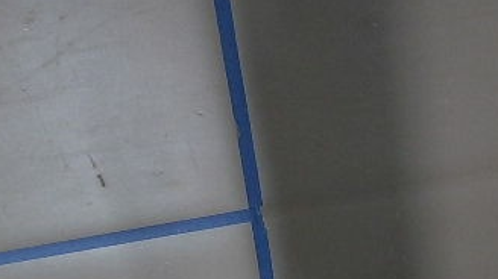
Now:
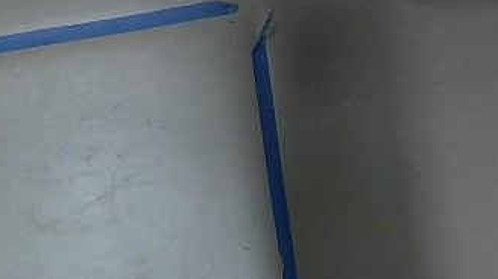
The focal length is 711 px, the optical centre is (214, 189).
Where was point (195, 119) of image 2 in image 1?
out of view
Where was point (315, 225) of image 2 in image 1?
[270, 88]
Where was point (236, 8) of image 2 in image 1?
out of view
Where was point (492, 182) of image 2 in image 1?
[454, 38]
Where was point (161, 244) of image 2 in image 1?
[112, 113]
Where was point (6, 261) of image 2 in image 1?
out of view
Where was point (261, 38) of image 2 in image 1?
out of view
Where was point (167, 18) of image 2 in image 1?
out of view
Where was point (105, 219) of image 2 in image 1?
[51, 87]
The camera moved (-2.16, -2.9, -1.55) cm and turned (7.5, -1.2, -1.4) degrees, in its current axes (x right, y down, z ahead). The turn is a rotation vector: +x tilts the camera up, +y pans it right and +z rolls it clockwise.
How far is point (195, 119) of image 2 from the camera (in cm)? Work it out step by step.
In image 1: out of view, so can't triangulate
Depth by eye ≈ 48.0 cm
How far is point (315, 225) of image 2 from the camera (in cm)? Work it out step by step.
In image 1: (270, 88)
Lens distortion: small
With the camera's turn undone = (270, 88) rotated by (-7.5, 1.2, 1.4) degrees = (286, 183)
Parallax in y = 183 - 225 = -42 px
Pixels from centre = 183 - 189 = -6 px
Depth = (focal length * move down - pixels from centre * move ahead) / parallax = (711 * (-2.9) - (-6) * (-1.55)) / (-42) = (-2061.9 - 9.3) / (-42) = -2071.2 / (-42) = 49.3 cm
